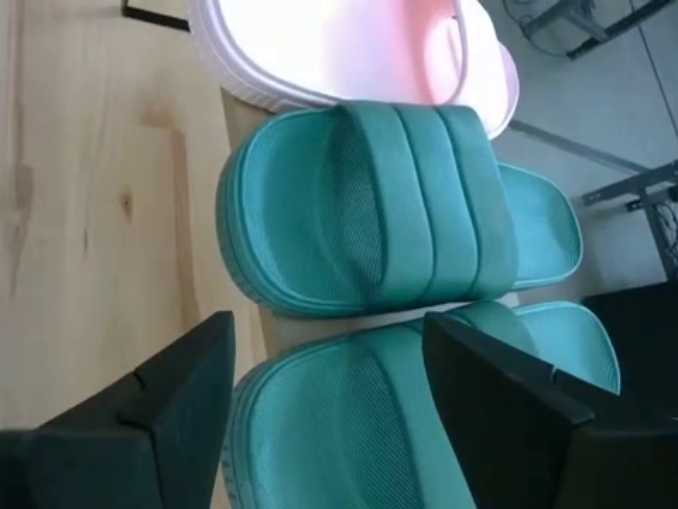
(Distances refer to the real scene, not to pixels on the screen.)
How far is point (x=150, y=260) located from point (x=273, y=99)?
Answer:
approx. 0.168 metres
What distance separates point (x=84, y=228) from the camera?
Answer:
approx. 0.300 metres
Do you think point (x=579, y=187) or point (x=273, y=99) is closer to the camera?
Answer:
point (x=273, y=99)
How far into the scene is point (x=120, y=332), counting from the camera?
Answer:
approx. 0.297 metres
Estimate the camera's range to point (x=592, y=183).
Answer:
approx. 2.915 metres
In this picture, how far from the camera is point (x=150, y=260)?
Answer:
approx. 0.322 metres
